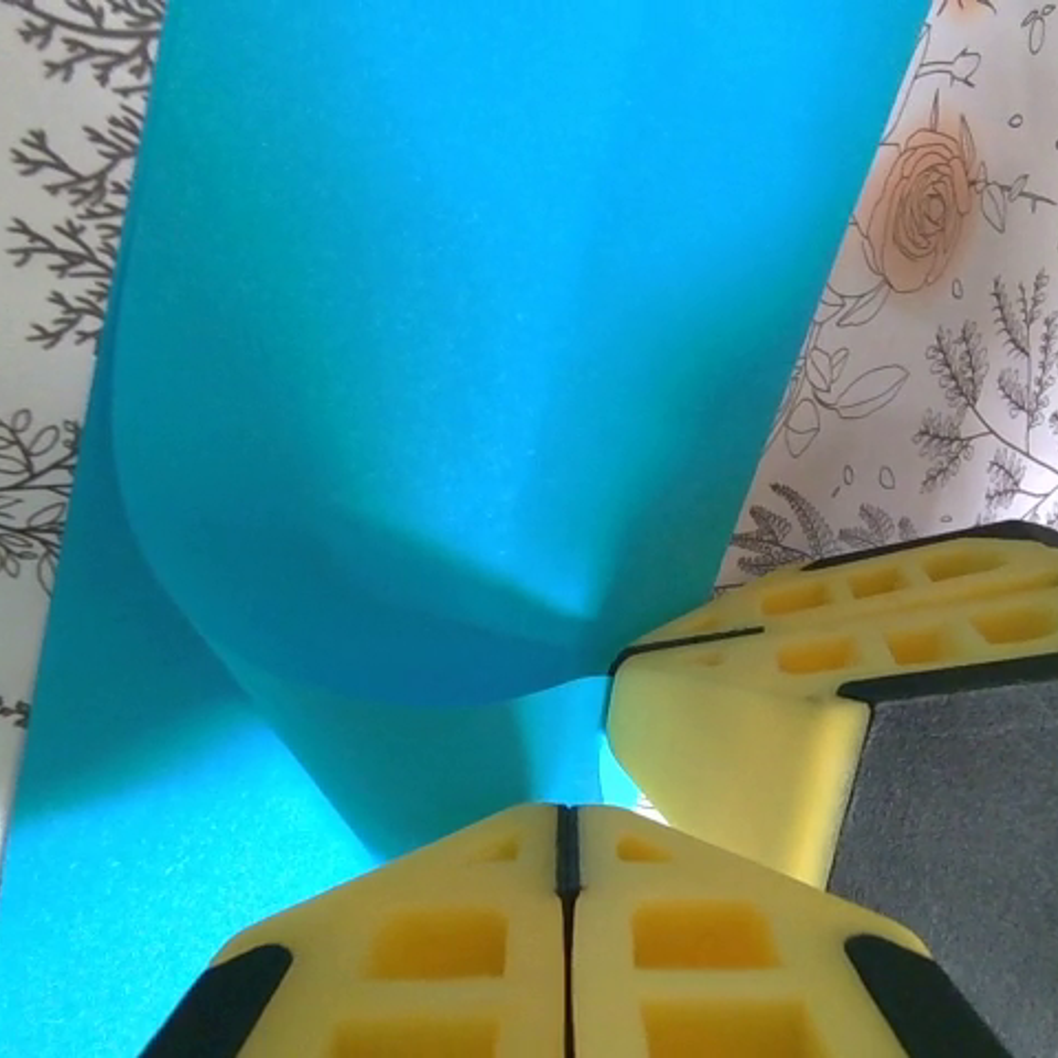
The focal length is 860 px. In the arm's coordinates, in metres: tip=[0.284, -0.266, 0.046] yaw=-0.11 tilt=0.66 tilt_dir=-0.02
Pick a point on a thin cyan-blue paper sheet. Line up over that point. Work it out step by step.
Thin cyan-blue paper sheet: at (472, 265)
Spot straight below the gripper: (431, 721)
Offset right in the image ≈ 0.010 m
Offset up in the image ≈ 0.058 m
Image right, in the arm's axes = (cos(yaw), sin(yaw)) = (cos(-0.11), sin(-0.11)) = (0.994, -0.110)
Image up, in the arm's axes = (-sin(yaw), cos(yaw)) = (0.110, 0.994)
Move = offset right × image right + offset up × image up = 0.010 × (0.994, -0.110) + 0.058 × (0.110, 0.994) = (0.016, 0.057) m
New position = tip + move = (0.284, -0.266) + (0.016, 0.057) = (0.300, -0.209) m
Length of the move = √(0.016² + 0.057²) = 0.059 m
Lined up already (within 0.02 m)? 0.059 ≥ 0.02, so no
